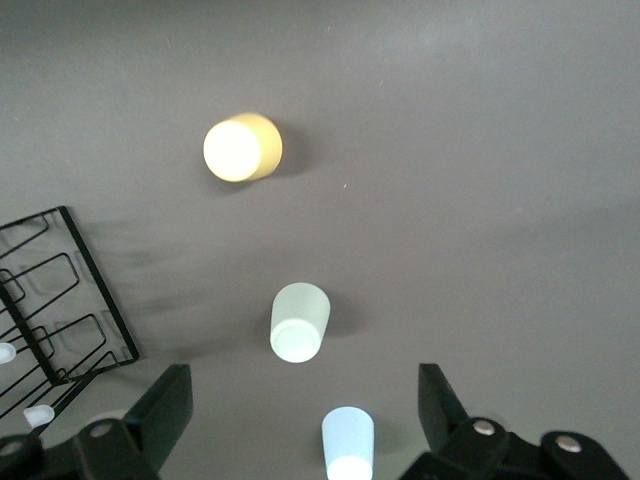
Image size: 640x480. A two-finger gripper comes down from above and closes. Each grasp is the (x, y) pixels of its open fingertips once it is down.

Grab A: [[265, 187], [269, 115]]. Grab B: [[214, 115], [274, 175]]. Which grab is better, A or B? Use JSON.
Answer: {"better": "B", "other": "slips"}

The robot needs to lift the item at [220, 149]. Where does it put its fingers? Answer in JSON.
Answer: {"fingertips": [[231, 109], [255, 187]]}

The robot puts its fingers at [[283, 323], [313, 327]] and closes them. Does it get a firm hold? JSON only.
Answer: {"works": false, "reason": "too_narrow"}

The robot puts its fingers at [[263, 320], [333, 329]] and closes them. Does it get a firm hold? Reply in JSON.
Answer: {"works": true}

